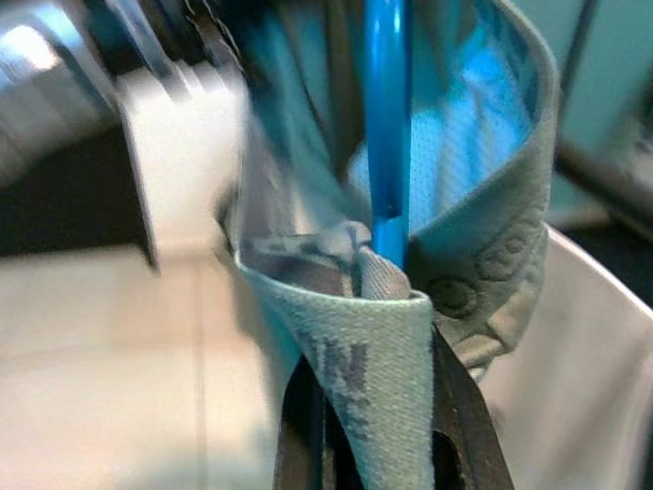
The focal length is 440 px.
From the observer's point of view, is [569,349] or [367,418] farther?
[569,349]

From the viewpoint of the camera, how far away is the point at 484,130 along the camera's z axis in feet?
0.386

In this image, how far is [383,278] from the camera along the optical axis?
0.069m

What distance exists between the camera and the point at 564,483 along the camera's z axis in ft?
1.216

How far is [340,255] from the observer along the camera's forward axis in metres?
0.082

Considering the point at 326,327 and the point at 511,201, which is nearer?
the point at 326,327

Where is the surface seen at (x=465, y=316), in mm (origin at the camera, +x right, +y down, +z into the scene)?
(34, 17, 106)

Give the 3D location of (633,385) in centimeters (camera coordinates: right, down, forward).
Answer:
(22.1, 10.1, 30.9)

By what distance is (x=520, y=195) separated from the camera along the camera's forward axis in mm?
87

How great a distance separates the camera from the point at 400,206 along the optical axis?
3.23 inches

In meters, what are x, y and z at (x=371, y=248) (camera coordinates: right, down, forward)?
(0.008, 0.001, 0.080)

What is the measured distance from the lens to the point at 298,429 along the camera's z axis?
2.63 inches

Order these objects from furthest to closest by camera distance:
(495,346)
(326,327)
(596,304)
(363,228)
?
(596,304) > (495,346) > (363,228) > (326,327)

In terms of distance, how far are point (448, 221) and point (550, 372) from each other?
0.323m

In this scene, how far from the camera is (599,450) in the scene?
0.338 metres

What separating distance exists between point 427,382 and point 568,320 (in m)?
0.320

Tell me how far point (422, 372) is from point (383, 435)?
0.010 meters

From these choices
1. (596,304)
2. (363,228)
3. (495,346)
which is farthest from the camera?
(596,304)

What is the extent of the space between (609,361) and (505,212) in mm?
298

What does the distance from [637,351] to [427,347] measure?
32.0 centimetres

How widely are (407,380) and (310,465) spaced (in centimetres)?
1.9

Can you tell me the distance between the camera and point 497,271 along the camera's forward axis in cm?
9.8
